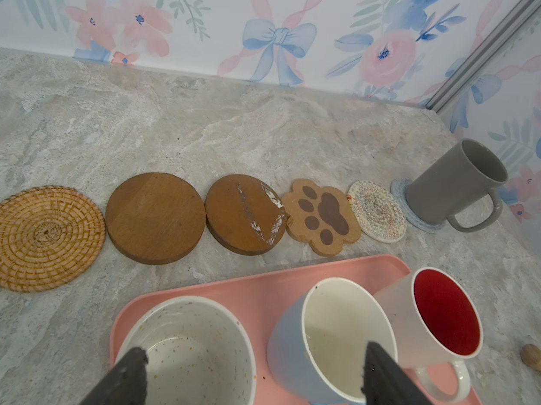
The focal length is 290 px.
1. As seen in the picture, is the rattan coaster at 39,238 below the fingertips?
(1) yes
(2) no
2
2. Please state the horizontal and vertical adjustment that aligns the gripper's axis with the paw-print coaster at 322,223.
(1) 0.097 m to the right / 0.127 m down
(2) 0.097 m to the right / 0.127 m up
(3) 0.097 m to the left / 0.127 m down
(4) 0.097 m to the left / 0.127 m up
1
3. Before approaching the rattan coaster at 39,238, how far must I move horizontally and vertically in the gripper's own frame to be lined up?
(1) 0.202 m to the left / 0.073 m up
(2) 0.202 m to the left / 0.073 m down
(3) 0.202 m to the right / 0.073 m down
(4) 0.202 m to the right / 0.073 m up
2
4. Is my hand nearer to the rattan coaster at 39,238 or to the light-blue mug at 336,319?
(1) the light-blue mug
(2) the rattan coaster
1
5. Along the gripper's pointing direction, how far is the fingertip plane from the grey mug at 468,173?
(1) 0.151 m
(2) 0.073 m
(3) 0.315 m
3
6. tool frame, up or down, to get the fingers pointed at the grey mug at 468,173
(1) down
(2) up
1
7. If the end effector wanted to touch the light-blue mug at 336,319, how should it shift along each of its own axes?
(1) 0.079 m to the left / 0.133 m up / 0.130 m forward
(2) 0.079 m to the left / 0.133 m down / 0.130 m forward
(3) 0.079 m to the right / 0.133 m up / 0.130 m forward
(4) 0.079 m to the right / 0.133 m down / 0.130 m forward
4
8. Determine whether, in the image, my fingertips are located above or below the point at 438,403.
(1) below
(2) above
2
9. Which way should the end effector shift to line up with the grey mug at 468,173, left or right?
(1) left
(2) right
2
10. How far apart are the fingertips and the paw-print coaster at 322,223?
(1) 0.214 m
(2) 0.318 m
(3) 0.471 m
2
